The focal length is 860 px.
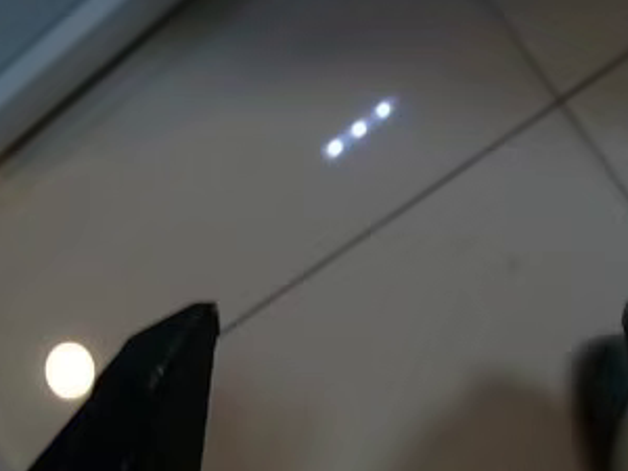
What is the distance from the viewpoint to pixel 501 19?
61.4 cm

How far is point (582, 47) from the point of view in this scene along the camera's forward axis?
0.597 metres

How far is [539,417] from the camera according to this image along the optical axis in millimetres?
583

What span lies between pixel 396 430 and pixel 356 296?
10.1cm

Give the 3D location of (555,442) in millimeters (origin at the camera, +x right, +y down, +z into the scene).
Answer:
(166, 143, 578)

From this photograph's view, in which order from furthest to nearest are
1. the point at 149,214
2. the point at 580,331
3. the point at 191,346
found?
the point at 149,214, the point at 580,331, the point at 191,346

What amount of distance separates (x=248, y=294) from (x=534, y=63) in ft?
0.886

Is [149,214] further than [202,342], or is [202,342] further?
[149,214]

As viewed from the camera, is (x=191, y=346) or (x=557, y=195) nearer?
(x=191, y=346)

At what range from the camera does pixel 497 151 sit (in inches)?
24.03

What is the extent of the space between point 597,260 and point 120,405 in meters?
0.543

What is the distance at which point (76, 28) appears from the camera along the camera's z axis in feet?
2.052

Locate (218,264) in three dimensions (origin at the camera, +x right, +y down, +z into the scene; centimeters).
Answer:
(-7.2, 2.3, 66.1)

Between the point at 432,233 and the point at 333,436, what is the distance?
16.5 centimetres

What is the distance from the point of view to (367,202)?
2.080ft

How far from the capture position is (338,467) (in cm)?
62.2

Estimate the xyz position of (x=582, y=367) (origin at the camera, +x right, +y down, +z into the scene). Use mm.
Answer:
(185, 91, 578)

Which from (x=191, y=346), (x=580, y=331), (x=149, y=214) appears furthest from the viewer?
(x=149, y=214)

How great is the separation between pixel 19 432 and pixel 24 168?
8.23 inches

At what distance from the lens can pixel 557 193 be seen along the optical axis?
1.952 ft

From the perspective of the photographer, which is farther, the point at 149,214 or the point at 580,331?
the point at 149,214

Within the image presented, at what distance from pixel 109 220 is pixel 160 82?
0.115 metres

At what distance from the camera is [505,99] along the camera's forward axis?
24.03 inches
